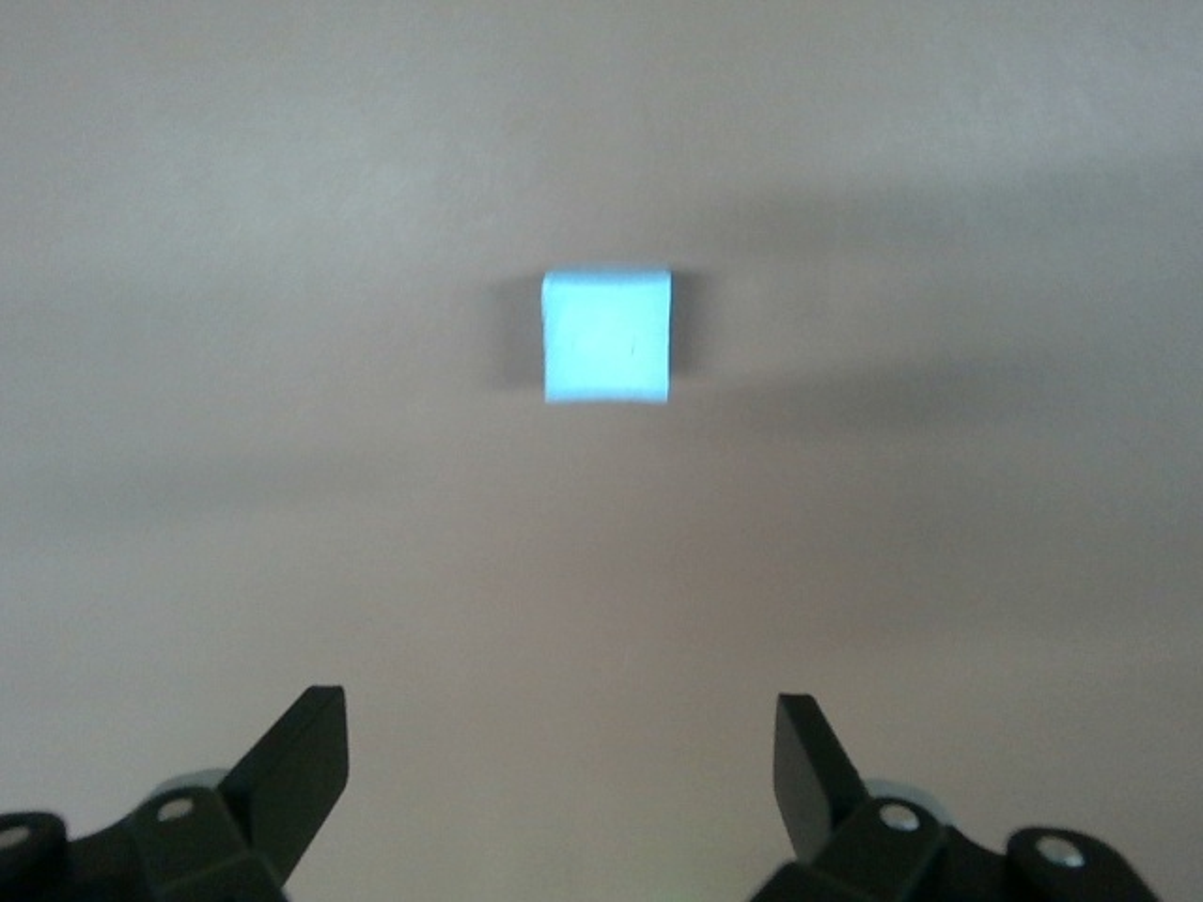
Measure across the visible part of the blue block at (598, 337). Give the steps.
True size ≈ 5.9 cm
Edges: (544, 337), (668, 337)
Apparent size = 668 - 544 = 124 px
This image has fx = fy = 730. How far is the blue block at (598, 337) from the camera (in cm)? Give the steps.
Depth = focal length * true size / apparent size = 730 * 5.9 / 124 = 34.7 cm
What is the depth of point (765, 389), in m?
0.411
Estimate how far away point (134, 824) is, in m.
0.101
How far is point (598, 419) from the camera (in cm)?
41.8
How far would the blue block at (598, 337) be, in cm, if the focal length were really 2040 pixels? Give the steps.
Depth = focal length * true size / apparent size = 2040 * 5.9 / 124 = 97.1 cm
